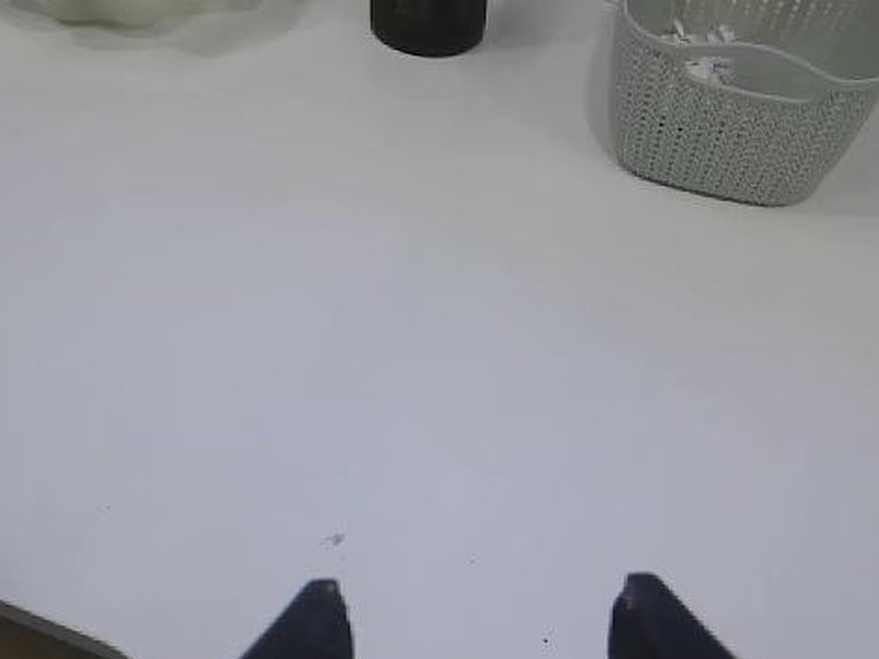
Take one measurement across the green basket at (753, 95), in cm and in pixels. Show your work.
Physical size ≈ 14.4 cm
Opposite edges: (608, 103), (876, 103)
Size in the image = 876 − 608 = 268 px
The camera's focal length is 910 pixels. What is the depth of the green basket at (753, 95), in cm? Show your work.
Depth = focal length × physical size ÷ size in the image = 910 × 14.4 ÷ 268 = 48.9 cm
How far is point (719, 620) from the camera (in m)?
0.369
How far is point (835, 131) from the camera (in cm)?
49.5
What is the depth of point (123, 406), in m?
0.409
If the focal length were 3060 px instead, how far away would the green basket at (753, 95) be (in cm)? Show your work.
Depth = focal length × physical size ÷ size in the image = 3060 × 14.4 ÷ 268 = 164.4 cm
